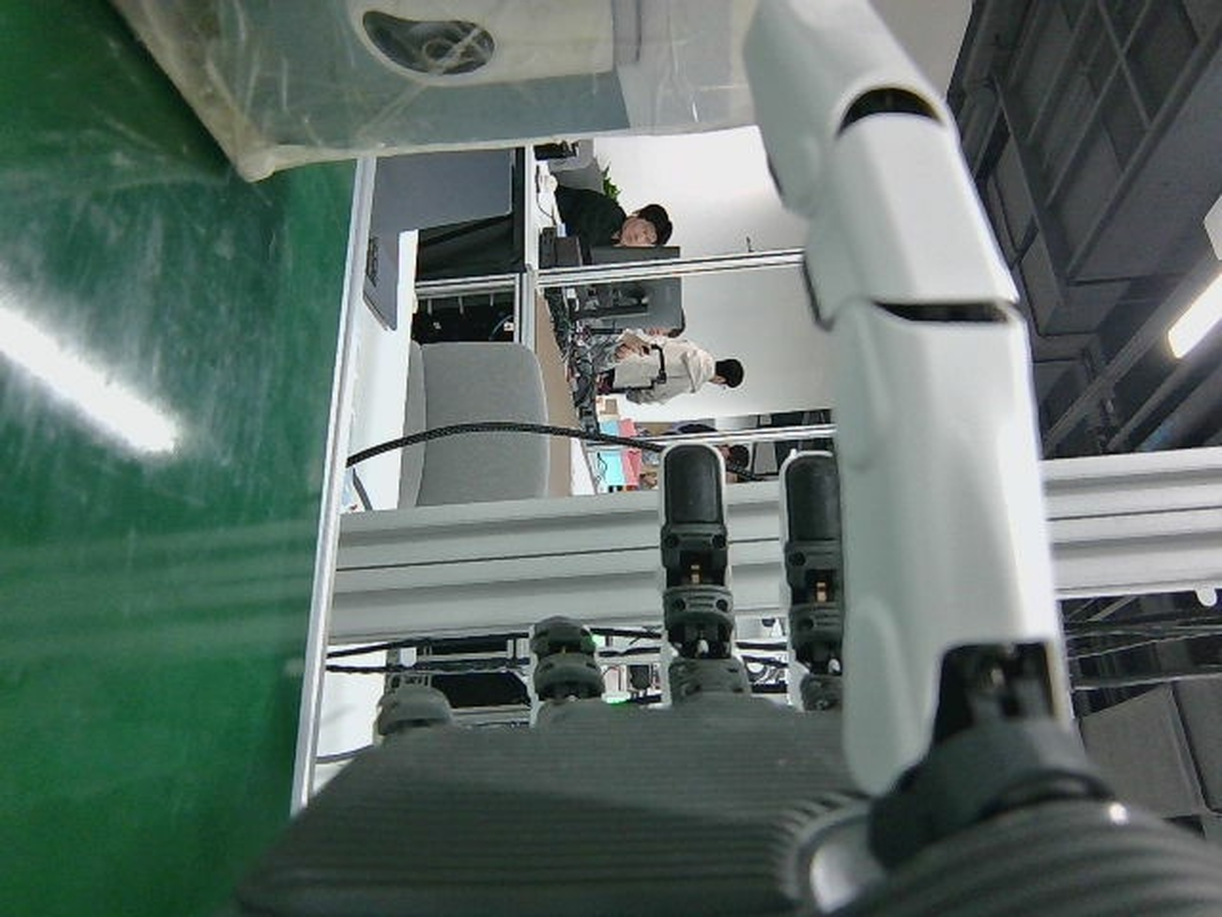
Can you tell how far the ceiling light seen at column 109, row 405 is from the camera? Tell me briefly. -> 17.7 cm.
